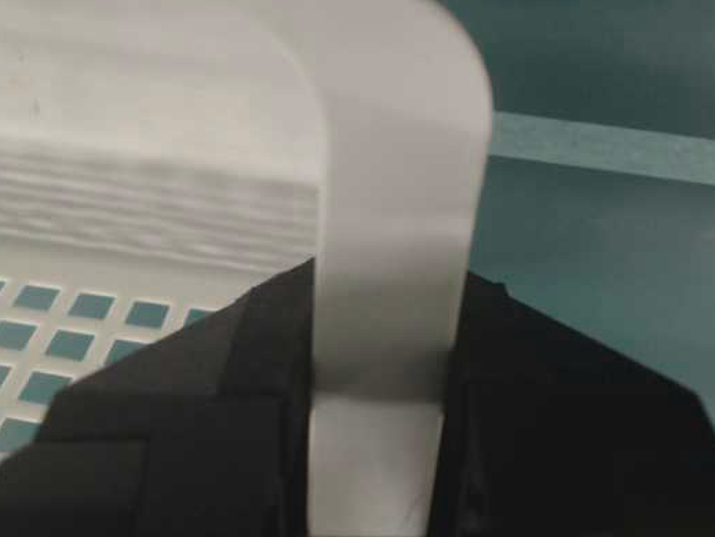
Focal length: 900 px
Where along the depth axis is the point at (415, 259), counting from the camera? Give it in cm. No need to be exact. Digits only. 11
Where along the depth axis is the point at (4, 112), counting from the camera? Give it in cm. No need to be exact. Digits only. 24
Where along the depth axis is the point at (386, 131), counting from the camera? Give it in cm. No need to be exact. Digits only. 10
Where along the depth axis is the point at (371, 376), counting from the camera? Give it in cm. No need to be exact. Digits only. 12
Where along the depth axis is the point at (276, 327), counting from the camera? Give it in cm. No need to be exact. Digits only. 11
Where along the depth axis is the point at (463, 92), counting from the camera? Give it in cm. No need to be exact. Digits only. 10
